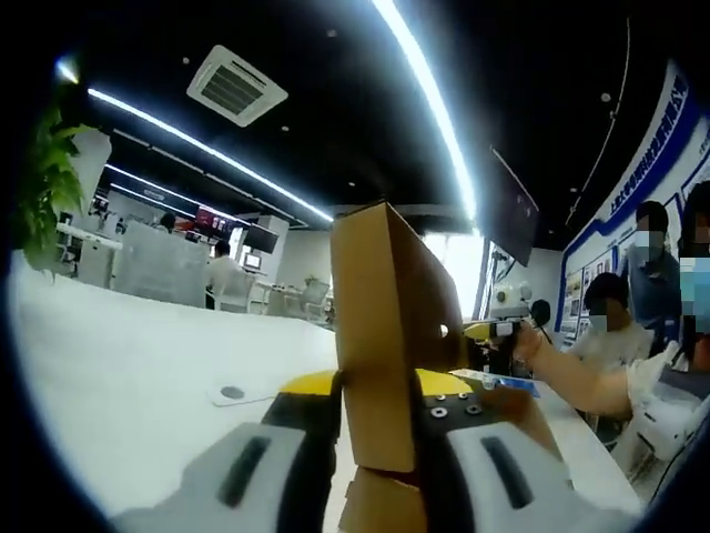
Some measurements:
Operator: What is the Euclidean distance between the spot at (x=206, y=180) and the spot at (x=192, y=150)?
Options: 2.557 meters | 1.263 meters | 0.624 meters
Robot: 1.263 meters
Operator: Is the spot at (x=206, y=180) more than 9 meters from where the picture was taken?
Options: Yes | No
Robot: No
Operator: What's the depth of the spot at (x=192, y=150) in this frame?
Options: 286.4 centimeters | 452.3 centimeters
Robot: 286.4 centimeters
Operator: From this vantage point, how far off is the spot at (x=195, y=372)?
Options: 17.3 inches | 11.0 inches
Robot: 11.0 inches
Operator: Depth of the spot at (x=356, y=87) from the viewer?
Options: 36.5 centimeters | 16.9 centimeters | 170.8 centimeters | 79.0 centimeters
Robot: 170.8 centimeters
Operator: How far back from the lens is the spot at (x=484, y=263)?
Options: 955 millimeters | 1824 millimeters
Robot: 955 millimeters
